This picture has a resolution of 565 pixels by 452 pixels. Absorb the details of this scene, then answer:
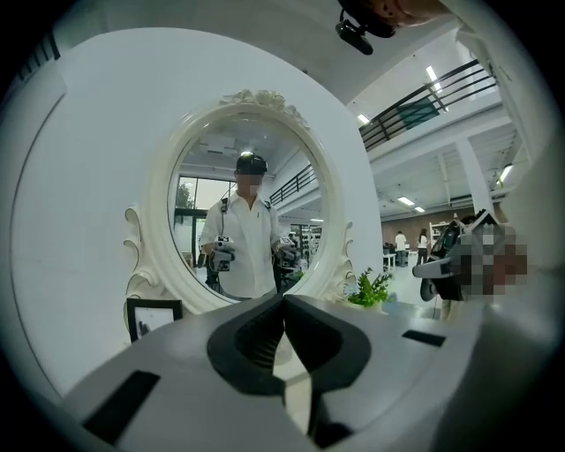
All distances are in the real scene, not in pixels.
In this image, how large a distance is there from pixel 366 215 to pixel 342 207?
228mm

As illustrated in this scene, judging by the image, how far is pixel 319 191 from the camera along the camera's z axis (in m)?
0.46

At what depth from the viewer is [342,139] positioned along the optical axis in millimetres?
571

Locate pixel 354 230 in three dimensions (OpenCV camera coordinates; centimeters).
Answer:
(28.6, 1.8, 48.4)

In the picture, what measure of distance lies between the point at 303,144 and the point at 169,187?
445 millimetres

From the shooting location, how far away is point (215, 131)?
0.32 meters

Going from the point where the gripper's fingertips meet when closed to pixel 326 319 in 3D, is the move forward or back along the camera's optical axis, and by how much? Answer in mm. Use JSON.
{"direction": "back", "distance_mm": 47}

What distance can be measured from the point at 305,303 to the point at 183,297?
0.825 ft

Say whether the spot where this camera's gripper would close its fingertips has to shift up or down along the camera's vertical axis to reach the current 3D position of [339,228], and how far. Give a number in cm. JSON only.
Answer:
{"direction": "up", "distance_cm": 4.7}

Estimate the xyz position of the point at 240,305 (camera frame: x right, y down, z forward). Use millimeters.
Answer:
(-29, 57, 84)

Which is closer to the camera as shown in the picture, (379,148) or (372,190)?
(372,190)

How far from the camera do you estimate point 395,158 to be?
188.1 cm

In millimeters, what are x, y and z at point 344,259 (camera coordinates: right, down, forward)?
(207, 111, 405)

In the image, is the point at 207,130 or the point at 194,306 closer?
the point at 194,306

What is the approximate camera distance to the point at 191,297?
8.34 inches

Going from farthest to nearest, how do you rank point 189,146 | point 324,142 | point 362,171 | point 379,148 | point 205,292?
1. point 379,148
2. point 362,171
3. point 324,142
4. point 189,146
5. point 205,292

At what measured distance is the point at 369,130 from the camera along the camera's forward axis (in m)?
2.43

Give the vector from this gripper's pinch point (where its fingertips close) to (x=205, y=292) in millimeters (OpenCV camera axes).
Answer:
(-167, 86, 129)

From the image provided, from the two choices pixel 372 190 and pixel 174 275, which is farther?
pixel 372 190

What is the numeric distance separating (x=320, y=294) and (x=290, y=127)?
1.824 ft

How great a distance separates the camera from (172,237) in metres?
0.24

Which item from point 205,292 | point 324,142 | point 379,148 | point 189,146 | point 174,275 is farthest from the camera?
point 379,148

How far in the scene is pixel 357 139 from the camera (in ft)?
2.26

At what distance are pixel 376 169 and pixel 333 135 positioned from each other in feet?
8.39

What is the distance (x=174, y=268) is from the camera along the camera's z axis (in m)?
0.21

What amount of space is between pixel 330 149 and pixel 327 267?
0.46m

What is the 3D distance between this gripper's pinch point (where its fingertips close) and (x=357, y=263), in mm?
462
